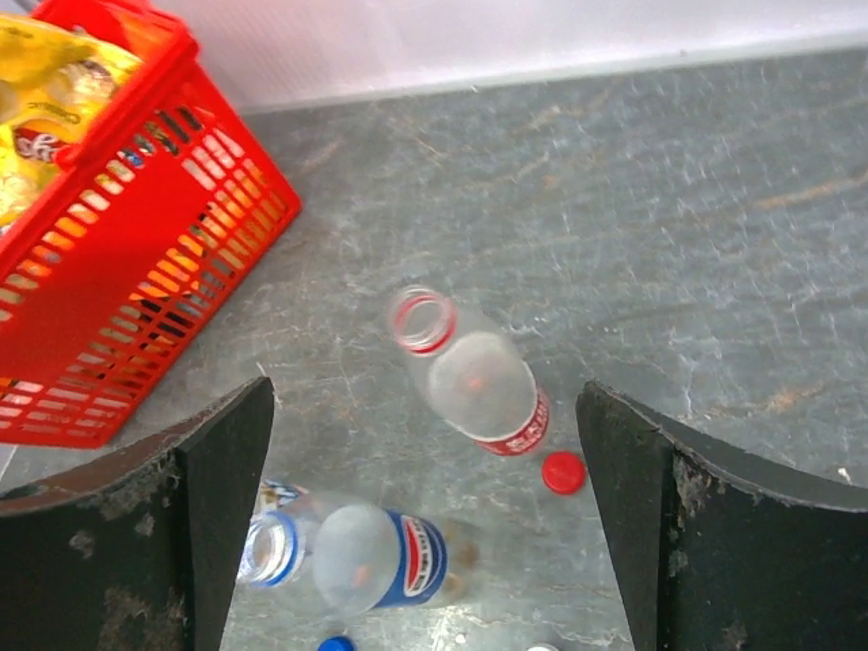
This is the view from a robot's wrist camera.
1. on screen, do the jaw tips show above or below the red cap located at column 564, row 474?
above
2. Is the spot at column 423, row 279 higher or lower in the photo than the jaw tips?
higher
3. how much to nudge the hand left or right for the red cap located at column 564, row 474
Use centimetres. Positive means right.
10.4
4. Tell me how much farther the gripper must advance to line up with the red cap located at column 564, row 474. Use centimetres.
8.6
